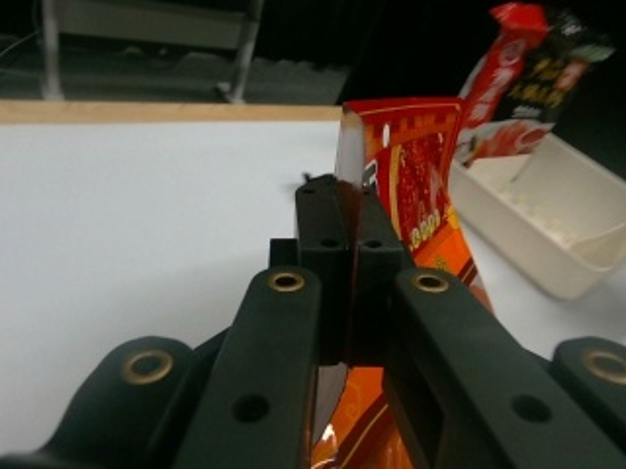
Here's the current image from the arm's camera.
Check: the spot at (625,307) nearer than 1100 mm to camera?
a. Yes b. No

a.

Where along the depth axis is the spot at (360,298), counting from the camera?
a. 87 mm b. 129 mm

a.

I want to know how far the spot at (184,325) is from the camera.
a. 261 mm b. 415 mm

a.

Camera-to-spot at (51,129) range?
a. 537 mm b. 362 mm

b.

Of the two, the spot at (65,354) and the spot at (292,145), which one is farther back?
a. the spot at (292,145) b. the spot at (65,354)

a.

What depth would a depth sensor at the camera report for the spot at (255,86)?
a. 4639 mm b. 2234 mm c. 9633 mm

b.

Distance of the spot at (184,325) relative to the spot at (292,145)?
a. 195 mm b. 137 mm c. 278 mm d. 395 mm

c.

